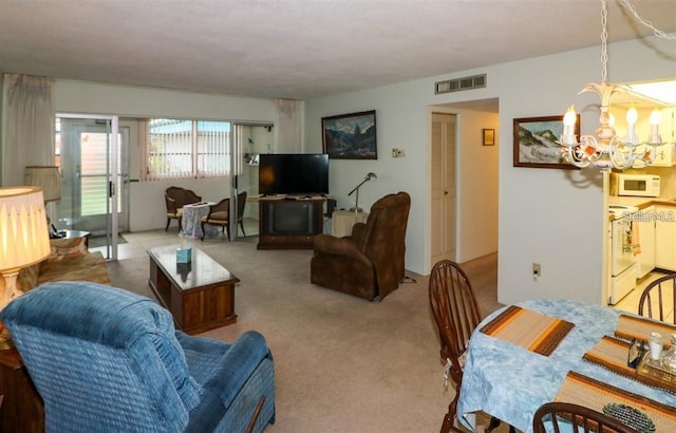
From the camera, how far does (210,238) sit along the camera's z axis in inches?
300

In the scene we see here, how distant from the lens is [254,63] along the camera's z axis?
429 cm

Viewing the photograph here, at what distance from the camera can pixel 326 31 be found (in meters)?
3.14

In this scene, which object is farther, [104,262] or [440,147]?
[440,147]

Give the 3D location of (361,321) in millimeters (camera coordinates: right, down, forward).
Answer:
(218, 963, 3838)

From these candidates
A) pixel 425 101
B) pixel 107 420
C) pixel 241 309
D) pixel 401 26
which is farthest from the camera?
pixel 425 101

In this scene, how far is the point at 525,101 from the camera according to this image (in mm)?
3984

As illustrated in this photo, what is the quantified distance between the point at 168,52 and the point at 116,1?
4.15 ft

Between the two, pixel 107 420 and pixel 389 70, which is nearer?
pixel 107 420

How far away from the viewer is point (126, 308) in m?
1.37

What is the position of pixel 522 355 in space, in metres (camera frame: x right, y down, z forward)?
(0.73, 0.55, 1.66)

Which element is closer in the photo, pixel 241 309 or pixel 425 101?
pixel 241 309

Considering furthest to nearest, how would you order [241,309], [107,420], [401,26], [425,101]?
[425,101], [241,309], [401,26], [107,420]

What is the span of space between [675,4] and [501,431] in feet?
9.00

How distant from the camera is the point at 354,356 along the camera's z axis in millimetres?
3174

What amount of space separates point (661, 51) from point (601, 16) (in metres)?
0.81

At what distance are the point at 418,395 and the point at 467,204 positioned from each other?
12.5 feet

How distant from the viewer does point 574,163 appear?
2.22 meters

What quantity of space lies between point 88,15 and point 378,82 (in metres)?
3.37

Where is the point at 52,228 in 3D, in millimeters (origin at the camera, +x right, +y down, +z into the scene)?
(-3470, 148, 5086)

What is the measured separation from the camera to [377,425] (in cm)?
236

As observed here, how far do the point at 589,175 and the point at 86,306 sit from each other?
3782 millimetres

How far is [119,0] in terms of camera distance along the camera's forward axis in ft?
8.36
